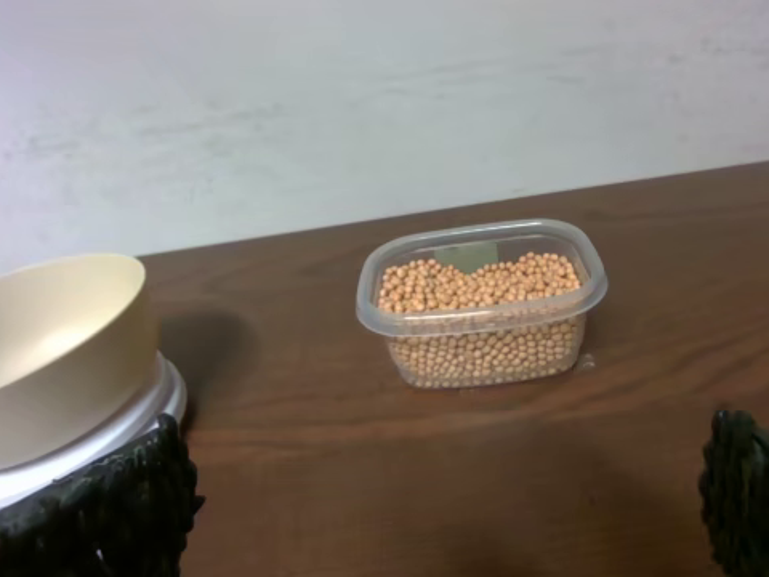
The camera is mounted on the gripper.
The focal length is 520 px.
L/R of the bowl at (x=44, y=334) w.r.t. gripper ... left
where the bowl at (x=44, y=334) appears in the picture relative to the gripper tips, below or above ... above
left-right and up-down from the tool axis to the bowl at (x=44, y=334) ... left 29 centimeters and down 12 centimeters
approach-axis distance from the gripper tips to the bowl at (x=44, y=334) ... 26 centimeters
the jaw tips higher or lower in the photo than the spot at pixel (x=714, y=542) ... higher
